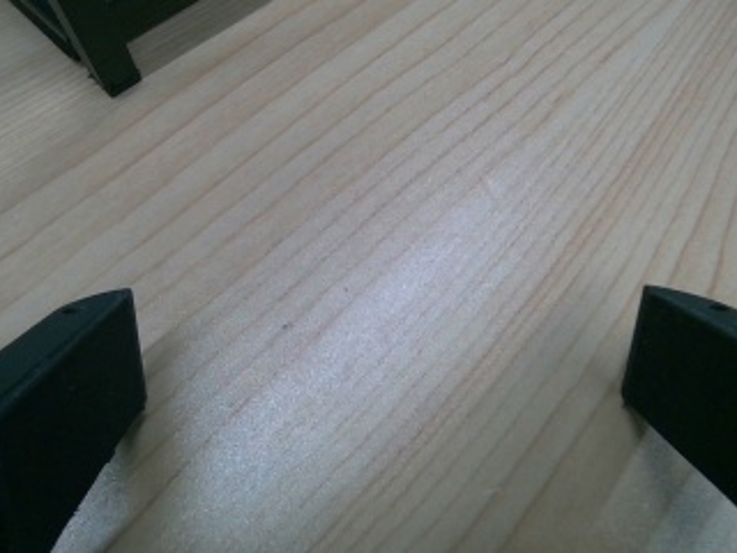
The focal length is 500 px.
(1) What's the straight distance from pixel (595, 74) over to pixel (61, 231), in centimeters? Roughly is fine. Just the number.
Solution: 20
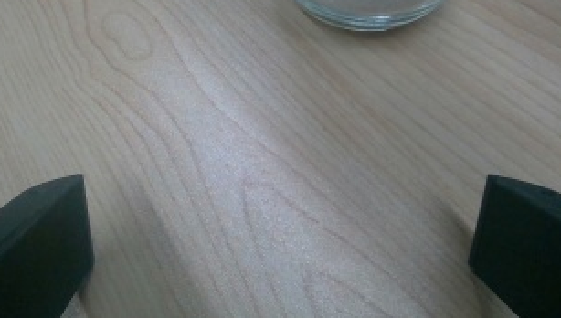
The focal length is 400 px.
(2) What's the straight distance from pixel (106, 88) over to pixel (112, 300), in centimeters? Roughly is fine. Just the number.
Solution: 8
